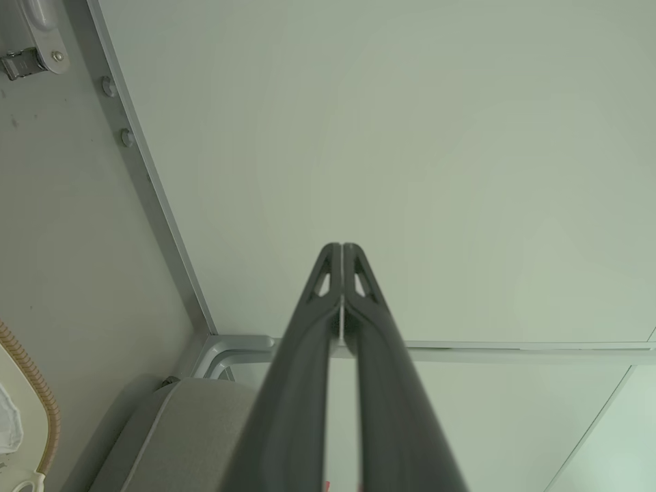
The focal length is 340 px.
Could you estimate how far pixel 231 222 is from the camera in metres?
0.72

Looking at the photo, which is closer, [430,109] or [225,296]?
[430,109]

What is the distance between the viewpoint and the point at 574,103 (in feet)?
1.67

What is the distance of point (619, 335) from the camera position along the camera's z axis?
2.538 ft

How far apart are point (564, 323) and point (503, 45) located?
0.64 m

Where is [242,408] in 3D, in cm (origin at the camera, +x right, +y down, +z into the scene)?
(-16.9, 32.2, 66.8)

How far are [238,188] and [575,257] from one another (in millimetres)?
701

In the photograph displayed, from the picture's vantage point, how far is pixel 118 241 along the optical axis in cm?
67.3

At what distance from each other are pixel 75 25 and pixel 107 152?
0.729 ft

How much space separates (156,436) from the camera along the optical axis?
618 millimetres

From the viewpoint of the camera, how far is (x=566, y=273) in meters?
0.69

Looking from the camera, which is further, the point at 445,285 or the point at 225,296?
the point at 225,296

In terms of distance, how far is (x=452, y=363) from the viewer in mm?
901

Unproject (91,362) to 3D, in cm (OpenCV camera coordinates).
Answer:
(-43.1, 21.3, 60.7)

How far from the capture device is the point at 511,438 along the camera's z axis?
3.474 feet

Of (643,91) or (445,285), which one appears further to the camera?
(445,285)

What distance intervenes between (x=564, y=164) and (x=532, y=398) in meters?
0.71

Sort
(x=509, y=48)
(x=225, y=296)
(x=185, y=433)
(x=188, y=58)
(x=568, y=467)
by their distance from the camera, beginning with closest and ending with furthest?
(x=509, y=48), (x=188, y=58), (x=185, y=433), (x=225, y=296), (x=568, y=467)

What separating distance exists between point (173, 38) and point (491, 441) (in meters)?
1.37

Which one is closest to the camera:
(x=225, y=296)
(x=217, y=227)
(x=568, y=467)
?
(x=217, y=227)

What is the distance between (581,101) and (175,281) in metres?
0.94

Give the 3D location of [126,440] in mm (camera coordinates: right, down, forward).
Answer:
(-389, 375, 641)

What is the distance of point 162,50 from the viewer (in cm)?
54.5
